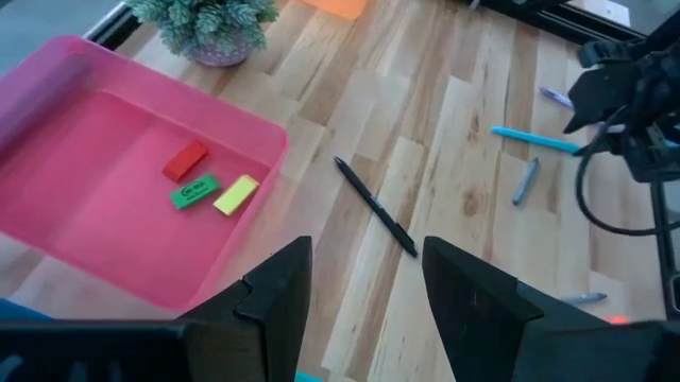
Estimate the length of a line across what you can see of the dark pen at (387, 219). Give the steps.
Real size: about 14.2 cm
Edges: (336, 157), (417, 255)
Size in the image = sqrt((417 - 336)^2 + (255 - 157)^2) = 127 px
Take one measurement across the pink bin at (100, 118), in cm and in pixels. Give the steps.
Real size: about 19.6 cm
Edges: (77, 266), (162, 76)
Size in the image = sqrt((162 - 77)^2 + (266 - 76)^2) = 208 px
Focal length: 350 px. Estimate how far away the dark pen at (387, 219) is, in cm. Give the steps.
Distance from the camera = focal length * real size / size in the image = 350 * 14.2 / 127 = 39.1 cm
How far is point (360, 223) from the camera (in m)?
0.378
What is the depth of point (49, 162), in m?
0.342
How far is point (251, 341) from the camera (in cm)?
5.2
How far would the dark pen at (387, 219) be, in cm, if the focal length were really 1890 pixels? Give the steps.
Distance from the camera = focal length * real size / size in the image = 1890 * 14.2 / 127 = 211.3 cm
